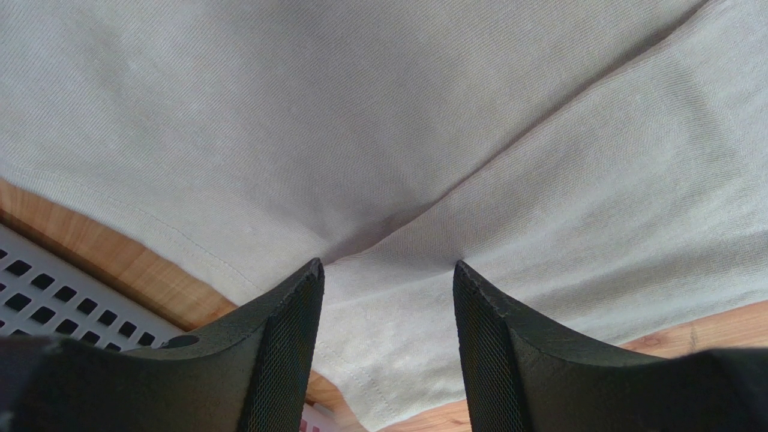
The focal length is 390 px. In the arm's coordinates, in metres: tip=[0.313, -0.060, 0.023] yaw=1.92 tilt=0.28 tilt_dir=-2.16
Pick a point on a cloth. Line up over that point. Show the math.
Cloth: pixel (524, 137)
Going straight down, the gripper lands at: (392, 251)
Offset right in the picture ≈ 0.040 m
Offset up in the picture ≈ 0.052 m
Picture right, in the arm's axes = (cos(yaw), sin(yaw)) = (cos(1.92), sin(1.92)) = (-0.342, 0.940)
Picture up, in the arm's axes = (-sin(yaw), cos(yaw)) = (-0.940, -0.342)
Move = offset right · picture right + offset up · picture up = 0.040 · (-0.342, 0.940) + 0.052 · (-0.940, -0.342) = (-0.063, 0.020) m
New position = tip + move = (0.313, -0.060) + (-0.063, 0.020) = (0.250, -0.040) m
Distance to move = √((-0.063)² + 0.020²) = 0.066 m
Lined up before the move (within 0.02 m)? 0.066 ≥ 0.02, so no
